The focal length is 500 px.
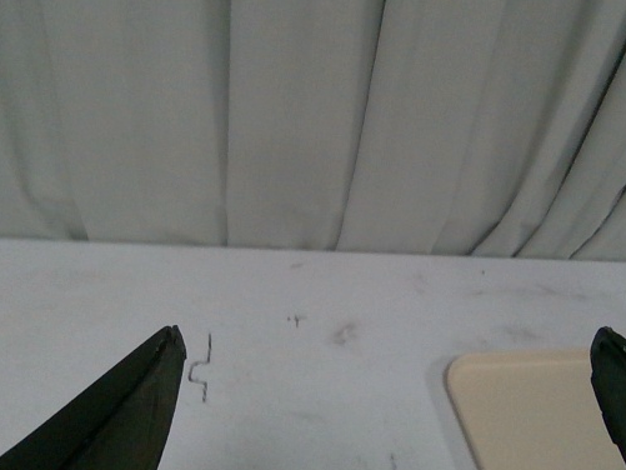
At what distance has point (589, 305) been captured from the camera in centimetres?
52.7

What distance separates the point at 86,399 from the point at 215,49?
0.371 meters

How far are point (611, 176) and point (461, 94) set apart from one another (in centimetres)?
20.2

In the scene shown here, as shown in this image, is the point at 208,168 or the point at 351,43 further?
the point at 208,168

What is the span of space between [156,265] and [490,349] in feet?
1.100

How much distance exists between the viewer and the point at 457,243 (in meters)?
0.565

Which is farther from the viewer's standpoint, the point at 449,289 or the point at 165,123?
the point at 449,289

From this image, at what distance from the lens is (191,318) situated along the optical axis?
455mm

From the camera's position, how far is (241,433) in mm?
362

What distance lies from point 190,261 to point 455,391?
28.8 cm

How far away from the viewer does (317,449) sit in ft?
1.168

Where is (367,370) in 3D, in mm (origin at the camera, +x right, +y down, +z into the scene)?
(47, 115, 423)

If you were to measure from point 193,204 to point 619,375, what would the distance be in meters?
0.450

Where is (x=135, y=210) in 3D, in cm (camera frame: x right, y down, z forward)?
(-17.5, -2.4, 50.0)

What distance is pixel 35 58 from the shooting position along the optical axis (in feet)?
1.321

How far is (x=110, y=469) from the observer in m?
0.075

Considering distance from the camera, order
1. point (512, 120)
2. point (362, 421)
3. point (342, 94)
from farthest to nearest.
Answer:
point (512, 120)
point (342, 94)
point (362, 421)

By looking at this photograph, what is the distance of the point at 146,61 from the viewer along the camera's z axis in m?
0.400

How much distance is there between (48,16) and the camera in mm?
371

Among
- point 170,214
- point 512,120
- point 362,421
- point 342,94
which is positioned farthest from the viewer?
point 170,214

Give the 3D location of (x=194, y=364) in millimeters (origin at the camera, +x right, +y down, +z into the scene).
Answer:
(-96, 105, 411)

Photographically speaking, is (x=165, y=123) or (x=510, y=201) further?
(x=510, y=201)

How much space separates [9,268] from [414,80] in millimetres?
417
